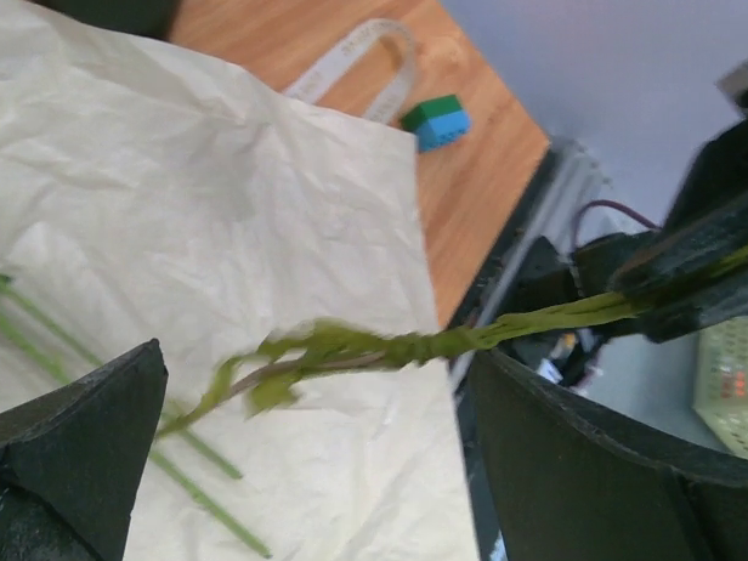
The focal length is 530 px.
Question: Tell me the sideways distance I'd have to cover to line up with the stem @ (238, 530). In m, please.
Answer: 0.052 meters left

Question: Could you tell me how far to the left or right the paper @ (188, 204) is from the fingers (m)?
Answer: 0.096 meters left

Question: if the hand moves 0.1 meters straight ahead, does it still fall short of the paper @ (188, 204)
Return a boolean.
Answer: true

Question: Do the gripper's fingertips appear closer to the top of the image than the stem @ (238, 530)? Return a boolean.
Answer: true

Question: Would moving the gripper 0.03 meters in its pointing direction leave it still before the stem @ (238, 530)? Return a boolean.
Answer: false

